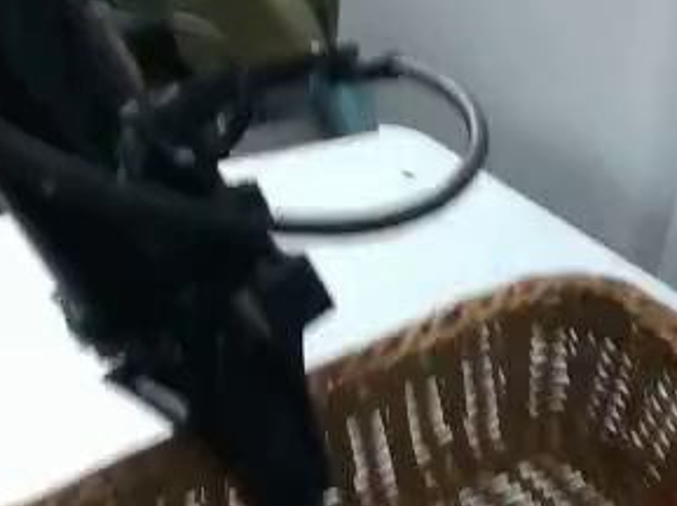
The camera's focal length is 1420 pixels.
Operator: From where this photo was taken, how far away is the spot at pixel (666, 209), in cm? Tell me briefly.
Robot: About 102.5 centimetres from the camera.
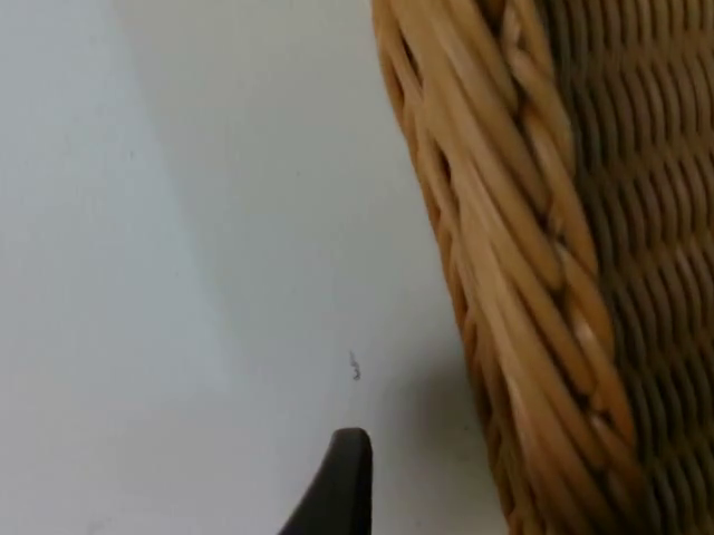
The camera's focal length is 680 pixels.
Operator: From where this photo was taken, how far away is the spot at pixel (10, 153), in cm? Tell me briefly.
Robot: About 13.5 centimetres from the camera.
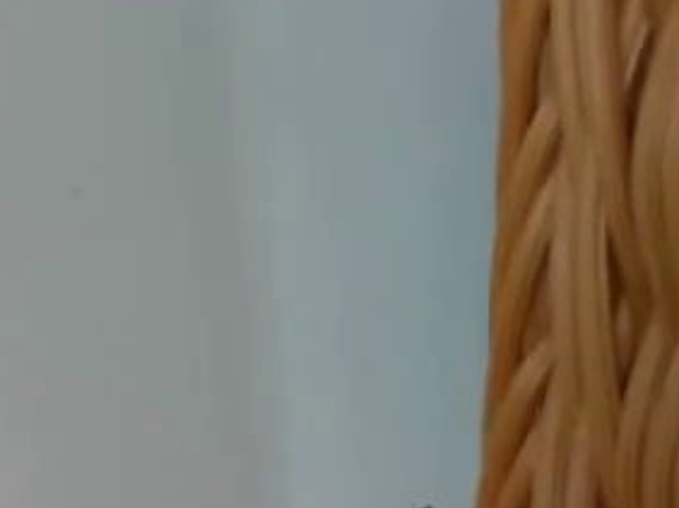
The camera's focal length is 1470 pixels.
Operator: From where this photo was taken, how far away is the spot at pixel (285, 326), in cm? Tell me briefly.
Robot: About 35.1 centimetres from the camera.
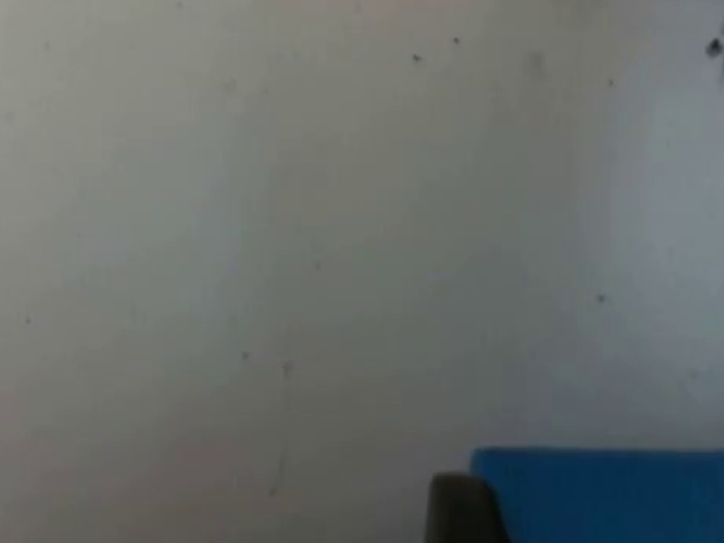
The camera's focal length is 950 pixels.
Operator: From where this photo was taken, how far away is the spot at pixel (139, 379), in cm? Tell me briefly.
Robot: About 14.0 centimetres from the camera.
